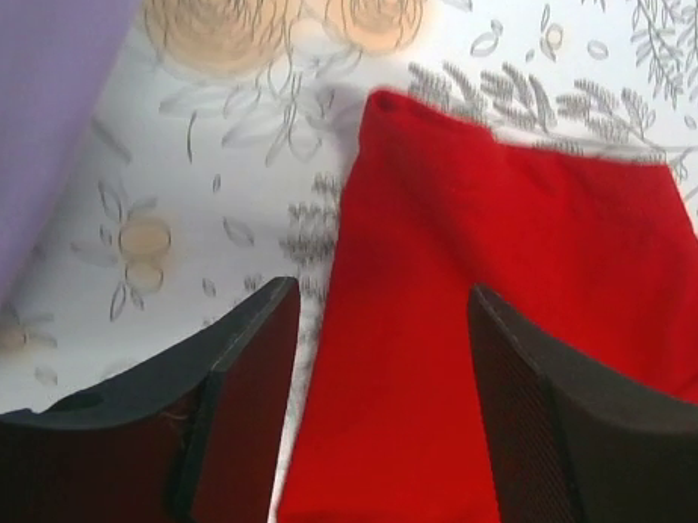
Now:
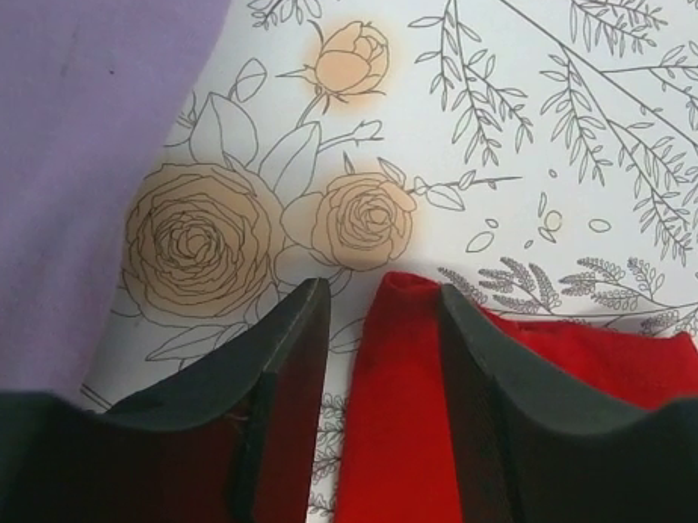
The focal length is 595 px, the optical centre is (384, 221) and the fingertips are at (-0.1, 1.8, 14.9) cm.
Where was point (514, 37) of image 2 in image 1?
out of view
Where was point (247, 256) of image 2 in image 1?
[263, 18]
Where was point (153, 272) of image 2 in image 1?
[173, 19]
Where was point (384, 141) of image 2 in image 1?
out of view
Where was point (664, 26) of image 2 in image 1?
out of view
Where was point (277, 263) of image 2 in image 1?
[291, 32]
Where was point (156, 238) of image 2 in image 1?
out of view
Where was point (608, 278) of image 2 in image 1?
[601, 106]
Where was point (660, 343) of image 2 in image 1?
[647, 176]
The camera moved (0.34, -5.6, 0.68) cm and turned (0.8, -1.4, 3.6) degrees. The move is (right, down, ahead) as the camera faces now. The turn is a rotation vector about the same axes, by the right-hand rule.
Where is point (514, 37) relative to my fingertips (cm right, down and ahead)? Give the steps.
In image 1: out of view, so can't triangulate
Estimated depth: about 15.4 cm
Right of the camera = (x - centre x) * depth / focal length = (514 - 384) * 15.4 / 595 = 3.4 cm
Down from the camera = (y - centre y) * depth / focal length = (37 - 221) * 15.4 / 595 = -4.8 cm
From the fingertips = (right, down, depth) - fingertips = (3.4, -4.8, 15.4) - (-0.1, 1.8, 14.9) = (3.5, -6.6, 0.5) cm
Is that point where the fingertips would close? no
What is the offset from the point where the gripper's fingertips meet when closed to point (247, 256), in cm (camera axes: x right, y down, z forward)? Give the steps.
In image 1: (263, 18)
Lens distortion: small
Corrected for the turn = (263, 18) rotated by (-0.8, 1.4, -3.6) degrees = (266, 36)
Disparity in y = 36 - 256 = -220 px
Pixels from centre = 36 - 221 = -185 px
Depth = (focal length * move down - pixels from centre * move ahead) / disparity = (595 * (-5.6) - (-185) * 0.68) / (-220) = (-3332 - (-125.8)) / (-220) = -3206.2 / (-220) = 14.6 cm
Right of the camera = (x - centre x) * depth / focal length = (247 - 384) * 14.6 / 595 = -3.4 cm
Down from the camera = (y - centre y) * depth / focal length = (256 - 221) * 14.6 / 595 = 0.9 cm
From the fingertips = (right, down, depth) - fingertips = (-3.4, 0.9, 14.6) - (-0.1, 1.8, 14.9) = (-3.3, -0.9, -0.3) cm
Is that point where the fingertips would close? maybe
